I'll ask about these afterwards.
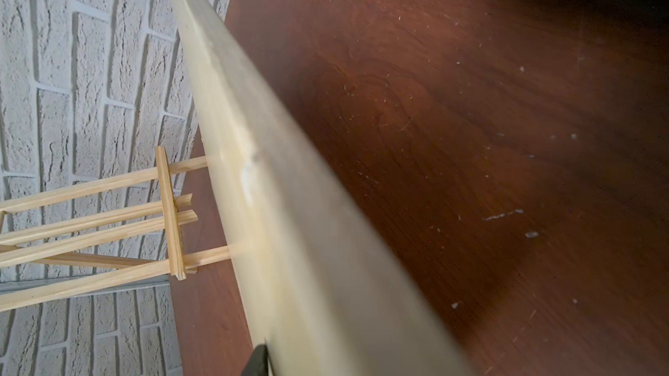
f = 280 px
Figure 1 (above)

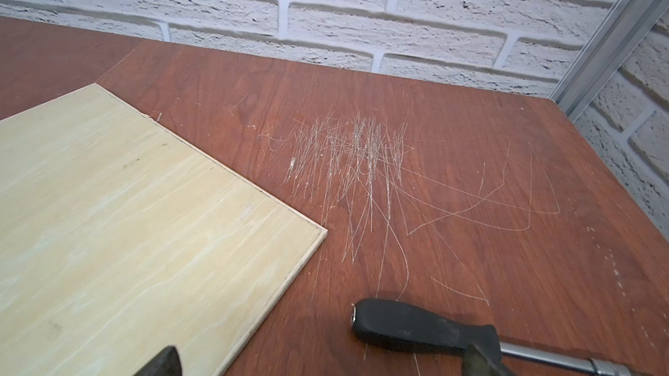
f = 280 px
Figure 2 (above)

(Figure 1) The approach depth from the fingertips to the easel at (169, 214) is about two hundred sixty-four millimetres.
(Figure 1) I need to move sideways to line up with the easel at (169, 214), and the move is two hundred six millimetres to the left.
